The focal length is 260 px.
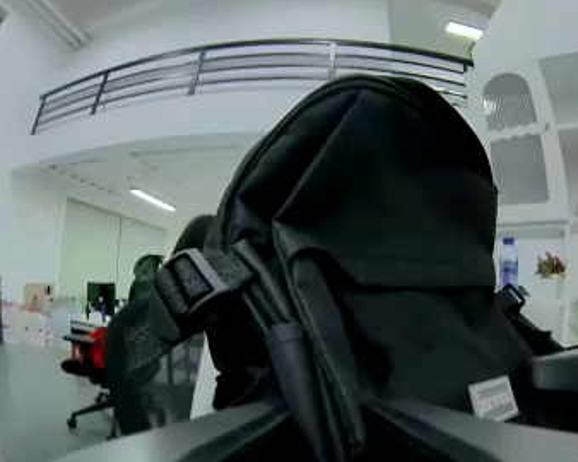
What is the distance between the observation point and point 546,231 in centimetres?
60.3

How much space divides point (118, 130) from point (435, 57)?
3835 mm

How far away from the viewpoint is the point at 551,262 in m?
0.585

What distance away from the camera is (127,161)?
348.7 cm

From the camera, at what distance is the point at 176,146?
113.06 inches

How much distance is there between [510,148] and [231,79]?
2911 millimetres

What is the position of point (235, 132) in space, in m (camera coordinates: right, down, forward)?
(-0.538, -0.970, 2.536)

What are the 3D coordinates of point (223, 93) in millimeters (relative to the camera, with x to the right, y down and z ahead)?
(-706, -1440, 2614)

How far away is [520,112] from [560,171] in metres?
0.273

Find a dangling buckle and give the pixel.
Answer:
(182, 284)

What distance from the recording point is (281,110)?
8.184 feet

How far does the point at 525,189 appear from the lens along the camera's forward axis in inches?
25.73

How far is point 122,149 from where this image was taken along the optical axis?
2859mm

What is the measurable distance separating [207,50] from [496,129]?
3362mm

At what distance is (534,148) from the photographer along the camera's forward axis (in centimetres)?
64.1
